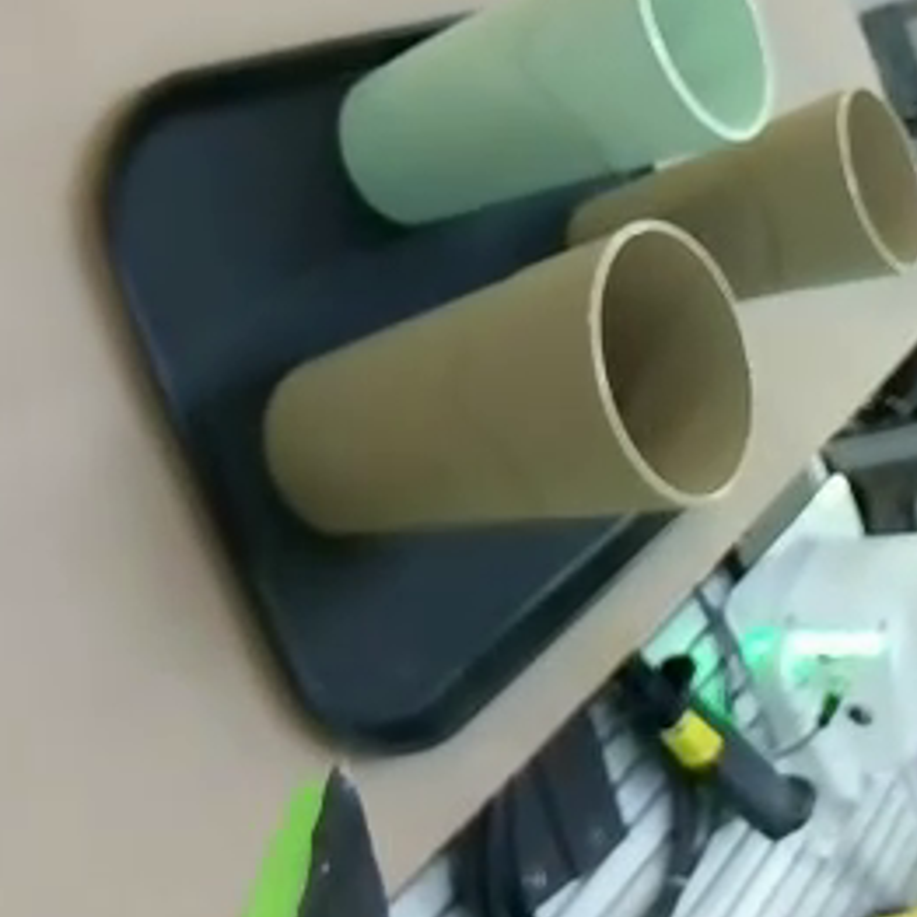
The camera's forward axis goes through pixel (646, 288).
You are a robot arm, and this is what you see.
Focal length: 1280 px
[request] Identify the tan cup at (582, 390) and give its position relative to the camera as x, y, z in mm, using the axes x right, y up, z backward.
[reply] (-17, -27, -345)
